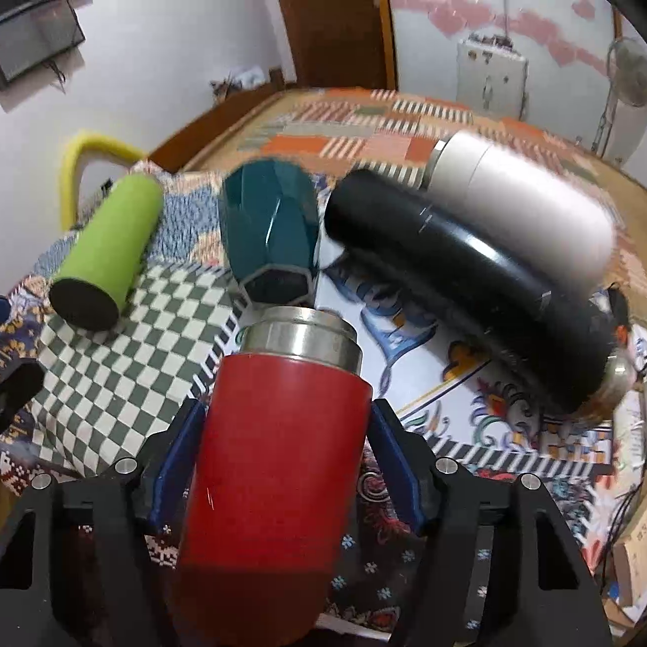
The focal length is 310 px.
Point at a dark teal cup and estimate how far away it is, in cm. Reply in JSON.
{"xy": [268, 198], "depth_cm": 17.5}
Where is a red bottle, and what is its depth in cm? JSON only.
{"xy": [279, 455], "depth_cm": 8.4}
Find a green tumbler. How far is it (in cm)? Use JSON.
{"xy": [91, 286], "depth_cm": 19.1}
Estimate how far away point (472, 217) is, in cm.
15.6
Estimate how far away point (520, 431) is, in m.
0.130
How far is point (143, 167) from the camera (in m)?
0.635
